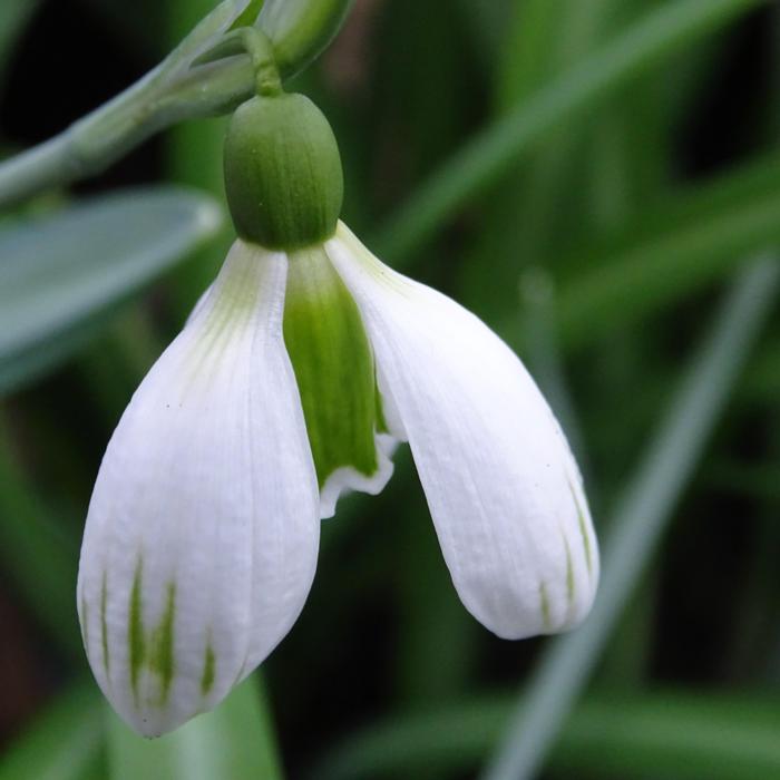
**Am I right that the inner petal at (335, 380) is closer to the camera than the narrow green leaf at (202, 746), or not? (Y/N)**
Y.

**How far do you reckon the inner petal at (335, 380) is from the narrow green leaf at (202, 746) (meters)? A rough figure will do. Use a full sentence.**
distance from the inner petal at (335, 380) to the narrow green leaf at (202, 746) is roughly 0.05 metres

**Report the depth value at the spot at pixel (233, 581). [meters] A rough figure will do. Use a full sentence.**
The spot at pixel (233, 581) has a depth from the camera of 0.09 metres.

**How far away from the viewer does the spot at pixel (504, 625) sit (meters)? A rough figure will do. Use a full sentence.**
Judging by eye, the spot at pixel (504, 625) is 0.09 metres from the camera.

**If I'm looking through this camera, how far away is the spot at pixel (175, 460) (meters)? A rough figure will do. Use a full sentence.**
Seen from the camera, the spot at pixel (175, 460) lies at a depth of 0.09 metres.

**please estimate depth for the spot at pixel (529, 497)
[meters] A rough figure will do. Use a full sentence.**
The spot at pixel (529, 497) lies at roughly 0.09 metres from the camera.

